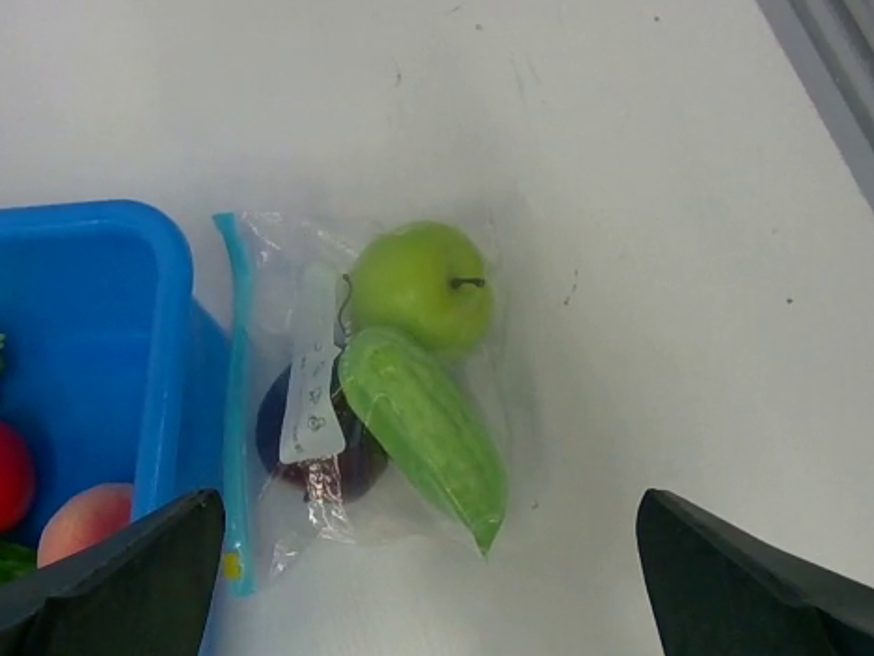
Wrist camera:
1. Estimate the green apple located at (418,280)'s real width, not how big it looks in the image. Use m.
That'd be about 0.077 m.
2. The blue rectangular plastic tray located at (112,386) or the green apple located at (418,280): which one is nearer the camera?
Should be the green apple.
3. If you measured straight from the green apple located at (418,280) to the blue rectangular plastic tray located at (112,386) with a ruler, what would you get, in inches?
My estimate is 9.3 in.
